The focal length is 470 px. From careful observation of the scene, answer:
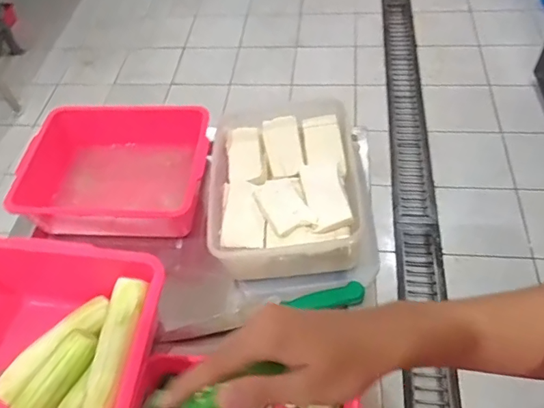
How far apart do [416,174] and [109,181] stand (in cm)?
134.7

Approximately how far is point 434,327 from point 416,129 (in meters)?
1.788

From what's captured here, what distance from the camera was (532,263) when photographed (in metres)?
1.628

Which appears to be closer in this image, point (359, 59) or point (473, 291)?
point (473, 291)

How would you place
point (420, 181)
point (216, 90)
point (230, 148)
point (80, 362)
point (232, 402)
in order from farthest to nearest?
point (216, 90) → point (420, 181) → point (230, 148) → point (80, 362) → point (232, 402)

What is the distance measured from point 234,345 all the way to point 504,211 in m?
1.675

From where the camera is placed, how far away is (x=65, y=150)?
0.838m

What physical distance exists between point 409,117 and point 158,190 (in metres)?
1.541

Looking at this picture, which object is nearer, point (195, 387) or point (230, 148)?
point (195, 387)

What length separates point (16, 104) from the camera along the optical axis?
87.80 inches

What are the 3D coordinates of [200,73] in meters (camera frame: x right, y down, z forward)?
(-0.344, -0.626, 2.284)

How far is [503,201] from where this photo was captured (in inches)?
69.64

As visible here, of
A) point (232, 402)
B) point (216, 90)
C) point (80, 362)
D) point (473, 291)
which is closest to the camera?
point (232, 402)

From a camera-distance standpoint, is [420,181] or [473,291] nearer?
[473,291]

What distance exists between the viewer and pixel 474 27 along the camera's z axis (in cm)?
249.6

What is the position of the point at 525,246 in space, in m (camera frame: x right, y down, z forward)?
(0.893, 0.148, 1.669)

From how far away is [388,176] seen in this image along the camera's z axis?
1890mm

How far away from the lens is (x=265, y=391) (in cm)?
31.9

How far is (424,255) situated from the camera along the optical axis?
5.527ft

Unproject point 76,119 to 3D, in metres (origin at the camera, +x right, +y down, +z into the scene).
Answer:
(-0.342, -0.148, 0.833)

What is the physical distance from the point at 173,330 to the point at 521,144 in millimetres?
1749

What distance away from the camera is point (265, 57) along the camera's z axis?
223.1 centimetres

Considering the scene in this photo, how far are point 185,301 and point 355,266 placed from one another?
10.34 inches
